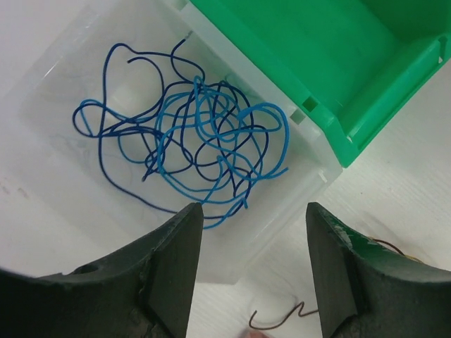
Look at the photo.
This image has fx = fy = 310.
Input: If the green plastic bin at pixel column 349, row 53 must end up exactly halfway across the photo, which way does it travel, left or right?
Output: left
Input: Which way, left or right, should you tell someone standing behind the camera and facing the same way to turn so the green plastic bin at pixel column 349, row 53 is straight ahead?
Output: right
